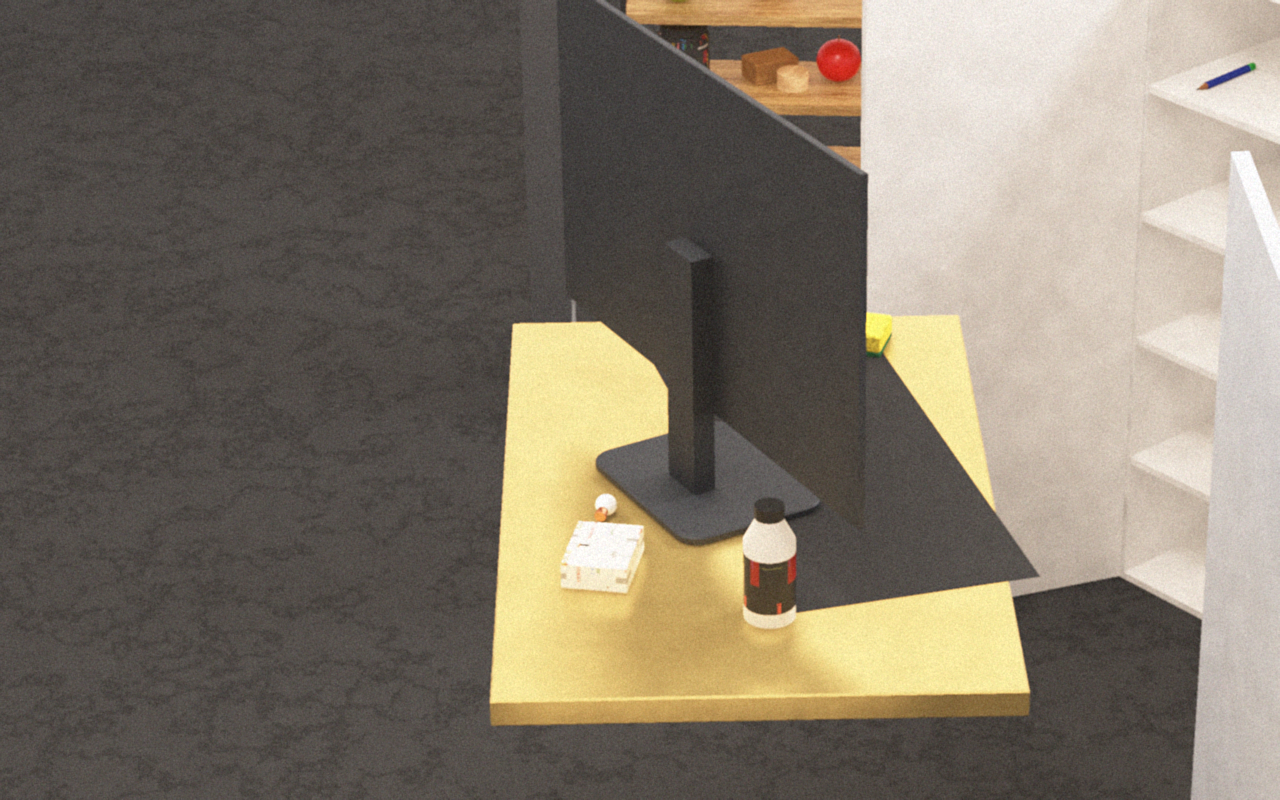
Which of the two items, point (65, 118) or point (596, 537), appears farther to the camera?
point (65, 118)

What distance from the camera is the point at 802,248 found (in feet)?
11.30

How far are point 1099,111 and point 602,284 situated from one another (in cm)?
102.1

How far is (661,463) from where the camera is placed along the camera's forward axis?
12.449 feet

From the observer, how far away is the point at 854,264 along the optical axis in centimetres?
336.0

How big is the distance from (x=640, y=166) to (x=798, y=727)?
117.0 centimetres

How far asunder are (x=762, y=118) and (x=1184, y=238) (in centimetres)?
135.2

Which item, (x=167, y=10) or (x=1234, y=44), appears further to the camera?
(x=167, y=10)

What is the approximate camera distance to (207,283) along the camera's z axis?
5875 millimetres

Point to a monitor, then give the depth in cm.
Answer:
[715,278], 362.5 cm

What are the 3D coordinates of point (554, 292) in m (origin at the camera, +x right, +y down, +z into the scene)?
(-0.127, -0.160, 5.303)

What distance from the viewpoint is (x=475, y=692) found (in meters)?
4.74

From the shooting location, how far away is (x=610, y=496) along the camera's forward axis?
371.1 cm

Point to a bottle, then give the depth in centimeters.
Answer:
(769, 567), 347.8 centimeters

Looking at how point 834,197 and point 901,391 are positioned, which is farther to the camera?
point 901,391

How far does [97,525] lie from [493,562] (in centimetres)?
59.2

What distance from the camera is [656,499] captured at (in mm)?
3725

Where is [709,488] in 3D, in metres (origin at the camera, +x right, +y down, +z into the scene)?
(0.073, 0.093, 3.737)

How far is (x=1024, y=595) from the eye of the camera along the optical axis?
4.94 m
